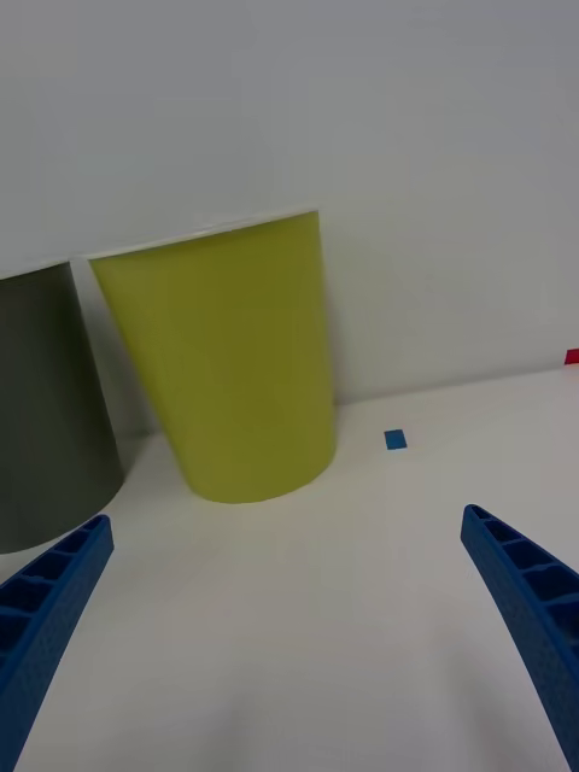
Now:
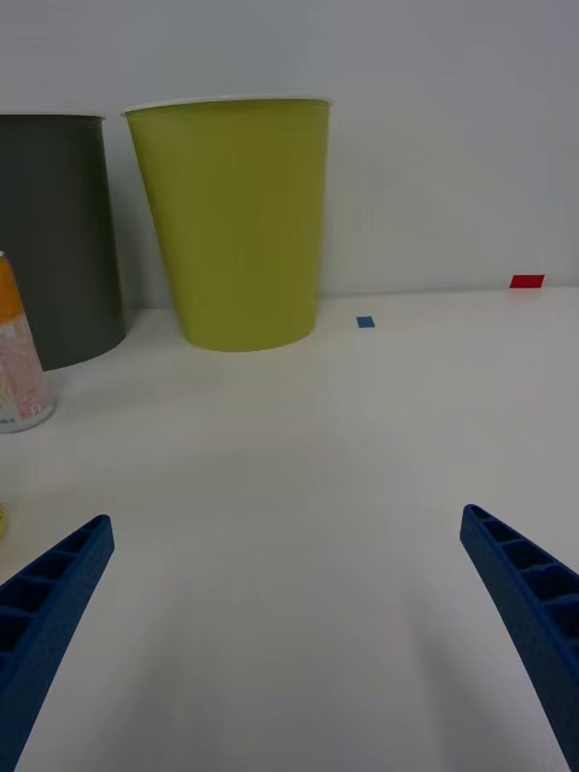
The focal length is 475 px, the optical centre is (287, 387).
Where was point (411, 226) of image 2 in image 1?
[437, 312]
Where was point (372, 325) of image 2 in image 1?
[402, 443]
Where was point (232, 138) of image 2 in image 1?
[204, 277]
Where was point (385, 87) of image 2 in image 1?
[384, 171]
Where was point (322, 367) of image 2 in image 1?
[347, 521]
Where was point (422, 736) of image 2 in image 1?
out of view
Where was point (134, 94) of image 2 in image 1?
[111, 220]
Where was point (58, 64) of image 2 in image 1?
[31, 204]
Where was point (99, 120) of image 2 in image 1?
[64, 265]
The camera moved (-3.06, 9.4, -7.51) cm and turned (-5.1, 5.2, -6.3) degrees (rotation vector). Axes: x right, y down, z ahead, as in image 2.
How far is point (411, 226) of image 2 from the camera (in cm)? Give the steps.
Same point in image 1: (437, 312)
Lens distortion: small
Without the rotation = (437, 312) rotated by (5.1, -5.2, 6.3) degrees = (402, 285)
Parallax in y = 285 - 226 = 59 px
Pixels from centre = 285 - 387 = -102 px
Depth = (focal length * move down - pixels from centre * move ahead) / parallax = (475 * 9.4 - (-102) * (-7.51)) / 59 = (4465 - 766.02) / 59 = 3698.98 / 59 = 62.7 cm
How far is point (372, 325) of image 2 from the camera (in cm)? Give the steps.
Same point in image 1: (402, 443)
Lens distortion: small
Without the rotation = (402, 443) rotated by (5.1, -5.2, 6.3) degrees = (352, 410)
Parallax in y = 410 - 325 = 85 px
Pixels from centre = 410 - 387 = 23 px
Depth = (focal length * move down - pixels from centre * move ahead) / parallax = (475 * 9.4 - 23 * (-7.51)) / 85 = (4465 - (-172.73)) / 85 = 4637.73 / 85 = 54.6 cm
